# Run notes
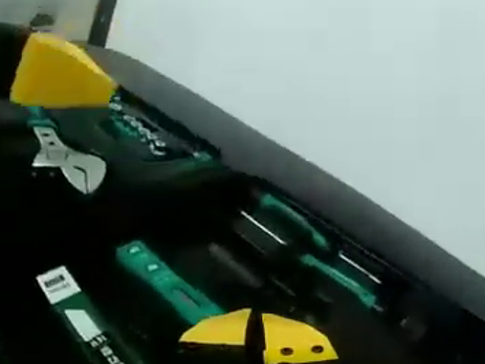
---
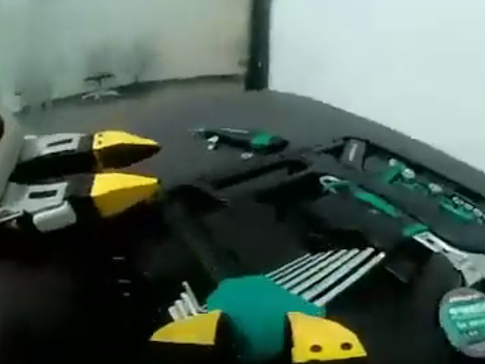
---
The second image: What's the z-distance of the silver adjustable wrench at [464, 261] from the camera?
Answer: 163 mm
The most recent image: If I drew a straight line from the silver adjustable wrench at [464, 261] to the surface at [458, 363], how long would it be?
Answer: 92 mm
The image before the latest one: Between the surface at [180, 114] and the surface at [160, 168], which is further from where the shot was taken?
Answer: The surface at [180, 114]
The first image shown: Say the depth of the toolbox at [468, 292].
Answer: 228 mm
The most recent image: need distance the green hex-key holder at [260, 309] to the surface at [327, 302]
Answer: 40 mm
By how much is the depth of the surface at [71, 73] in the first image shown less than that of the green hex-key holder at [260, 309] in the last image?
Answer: 33 mm
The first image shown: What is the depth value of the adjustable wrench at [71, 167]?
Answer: 169 mm
